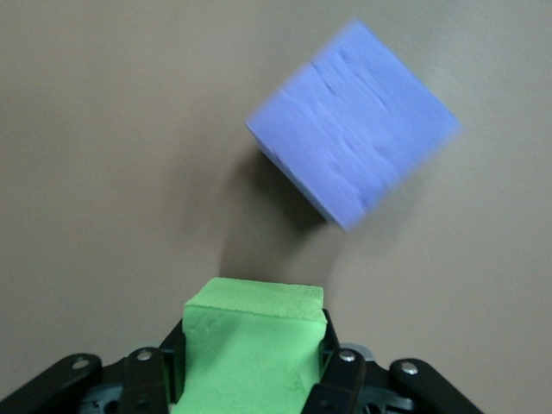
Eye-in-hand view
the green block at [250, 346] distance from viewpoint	12.8 cm.
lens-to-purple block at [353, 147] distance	13.1 cm.
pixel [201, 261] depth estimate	19.6 cm.
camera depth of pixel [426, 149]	12.9 cm.
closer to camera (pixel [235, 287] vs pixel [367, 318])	Pixel [235, 287].
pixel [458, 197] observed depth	18.6 cm.
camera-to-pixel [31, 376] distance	20.4 cm.
